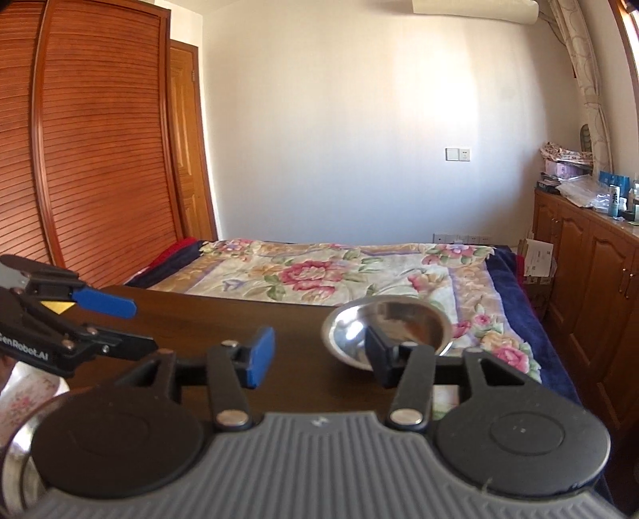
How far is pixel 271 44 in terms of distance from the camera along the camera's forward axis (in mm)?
1767

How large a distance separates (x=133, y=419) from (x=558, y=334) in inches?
71.19

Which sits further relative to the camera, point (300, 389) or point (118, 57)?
point (118, 57)

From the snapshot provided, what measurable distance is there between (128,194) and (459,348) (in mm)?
1334

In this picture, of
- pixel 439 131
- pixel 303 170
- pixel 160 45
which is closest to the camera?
pixel 160 45

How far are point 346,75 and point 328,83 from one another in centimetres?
13.6

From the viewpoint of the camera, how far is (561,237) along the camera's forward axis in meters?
1.253

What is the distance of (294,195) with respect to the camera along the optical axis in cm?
216.8

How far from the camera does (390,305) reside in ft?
1.060

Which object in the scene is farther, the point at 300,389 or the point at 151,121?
the point at 151,121

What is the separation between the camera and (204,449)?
0.046 m

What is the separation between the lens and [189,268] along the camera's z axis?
1.212 m

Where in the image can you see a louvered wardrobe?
(92, 160)

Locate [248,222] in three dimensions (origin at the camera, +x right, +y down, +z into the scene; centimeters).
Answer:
(-59.6, -33.3, 236.7)

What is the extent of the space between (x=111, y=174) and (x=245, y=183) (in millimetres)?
1360

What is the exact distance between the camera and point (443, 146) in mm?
1720

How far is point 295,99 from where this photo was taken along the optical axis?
189.2 centimetres

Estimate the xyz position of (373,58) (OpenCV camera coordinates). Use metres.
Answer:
(0.353, -1.388, 1.632)
